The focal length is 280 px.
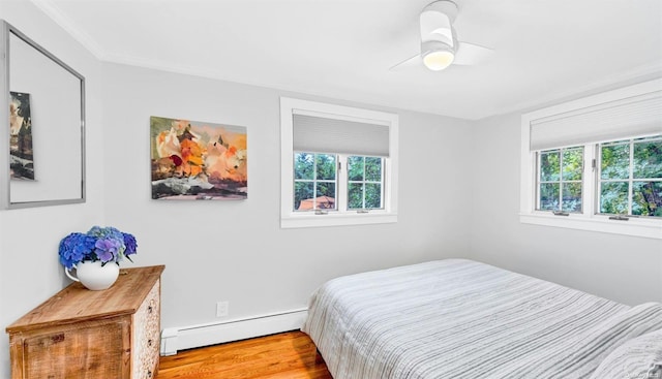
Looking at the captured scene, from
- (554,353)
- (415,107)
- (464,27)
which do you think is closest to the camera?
(554,353)

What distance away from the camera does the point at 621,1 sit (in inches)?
57.0

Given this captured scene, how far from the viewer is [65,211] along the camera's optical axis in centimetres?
161

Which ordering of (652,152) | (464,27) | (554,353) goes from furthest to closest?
(652,152) → (464,27) → (554,353)

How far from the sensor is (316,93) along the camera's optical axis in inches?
108

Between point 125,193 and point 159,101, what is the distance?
764 mm

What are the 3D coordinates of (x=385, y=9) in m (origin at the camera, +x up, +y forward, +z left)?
(0.99, 1.53, -0.30)

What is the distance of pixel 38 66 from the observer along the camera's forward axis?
4.56 ft

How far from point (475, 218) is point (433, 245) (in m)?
0.71

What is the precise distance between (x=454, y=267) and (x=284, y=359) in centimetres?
162

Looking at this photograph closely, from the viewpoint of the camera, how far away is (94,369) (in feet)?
4.20

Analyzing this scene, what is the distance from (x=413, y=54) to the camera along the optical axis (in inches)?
81.1

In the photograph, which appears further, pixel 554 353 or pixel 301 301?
pixel 301 301

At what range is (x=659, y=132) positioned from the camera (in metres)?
2.13

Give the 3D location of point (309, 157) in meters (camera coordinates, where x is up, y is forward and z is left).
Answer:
(0.33, 2.86, 0.22)

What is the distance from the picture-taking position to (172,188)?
222 cm

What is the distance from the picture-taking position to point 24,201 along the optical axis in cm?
129

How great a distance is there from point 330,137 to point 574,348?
2.32m

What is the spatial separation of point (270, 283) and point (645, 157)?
338 cm

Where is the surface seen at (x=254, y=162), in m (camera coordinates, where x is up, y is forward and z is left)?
(0.24, 2.52, 0.69)

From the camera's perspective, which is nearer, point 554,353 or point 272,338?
point 554,353

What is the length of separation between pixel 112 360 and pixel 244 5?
1.89 m

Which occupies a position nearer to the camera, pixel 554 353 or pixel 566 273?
pixel 554 353
